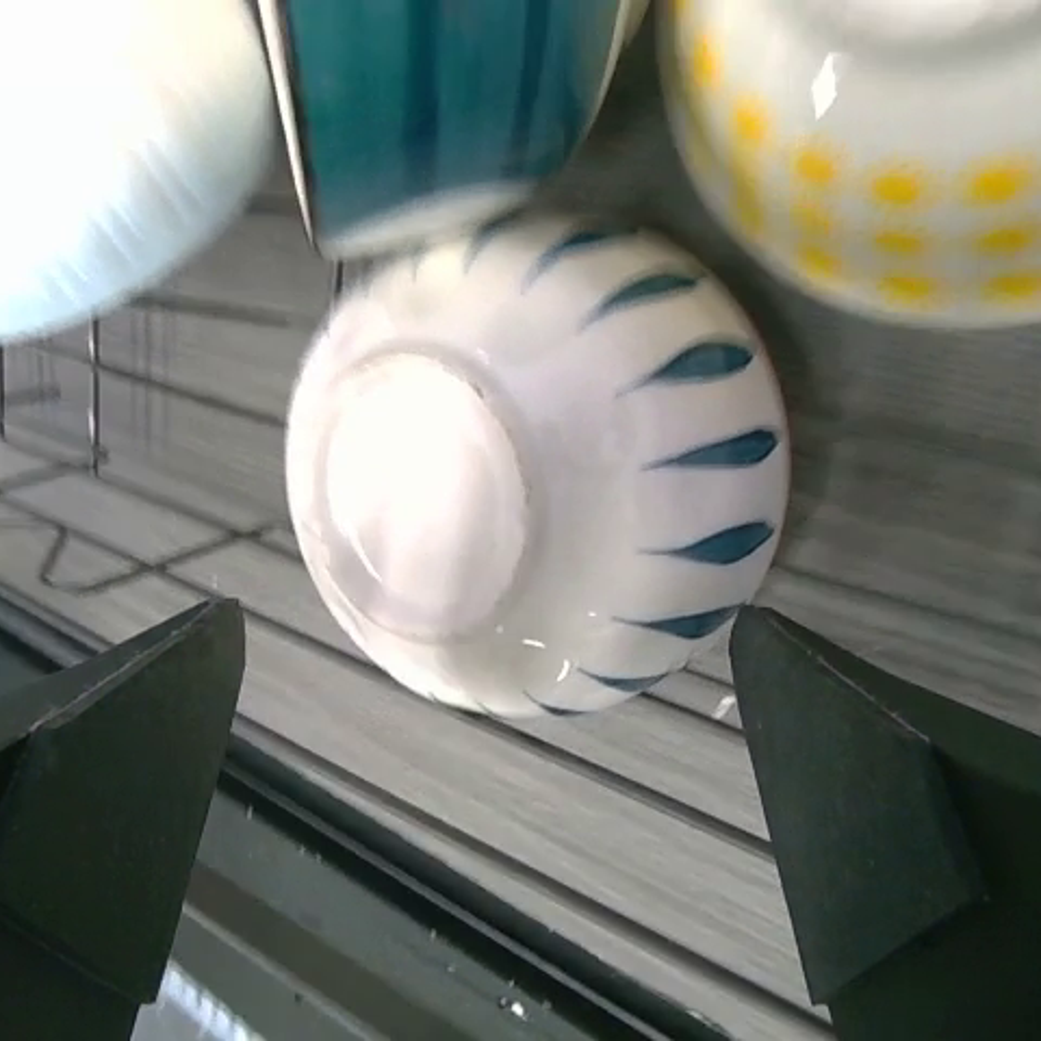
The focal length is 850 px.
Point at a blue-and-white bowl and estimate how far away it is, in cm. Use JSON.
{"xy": [541, 439], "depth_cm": 14.6}
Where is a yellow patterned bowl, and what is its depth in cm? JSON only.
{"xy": [931, 161], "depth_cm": 11.6}
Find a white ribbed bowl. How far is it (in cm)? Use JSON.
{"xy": [14, 163], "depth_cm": 16.9}
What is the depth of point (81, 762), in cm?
9.2
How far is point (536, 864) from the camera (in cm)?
26.6
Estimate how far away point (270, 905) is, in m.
0.344
